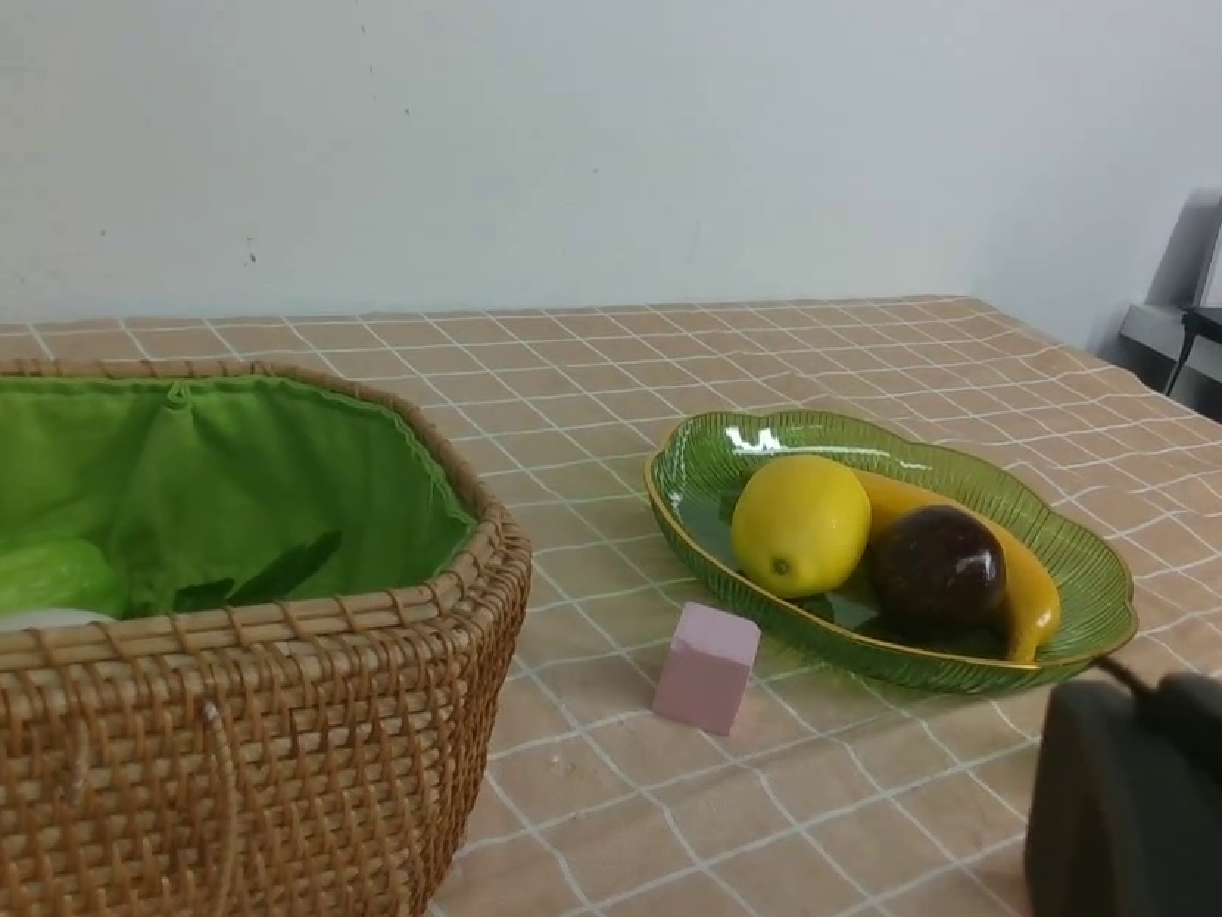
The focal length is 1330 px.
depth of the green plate about 70.4 centimetres
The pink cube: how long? about 4.6 centimetres
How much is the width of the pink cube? about 3.3 centimetres
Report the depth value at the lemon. about 59.9 centimetres
